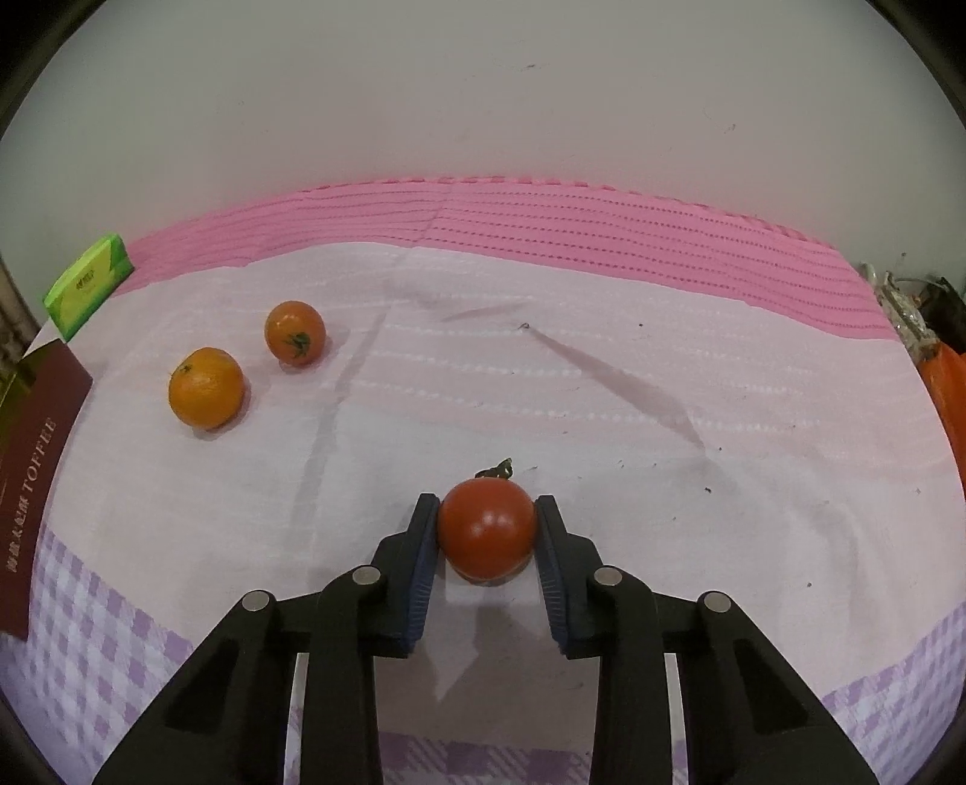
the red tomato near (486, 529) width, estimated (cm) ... 3.0
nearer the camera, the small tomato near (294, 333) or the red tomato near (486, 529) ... red tomato
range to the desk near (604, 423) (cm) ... 14.1
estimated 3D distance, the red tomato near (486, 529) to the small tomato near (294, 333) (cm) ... 12.1
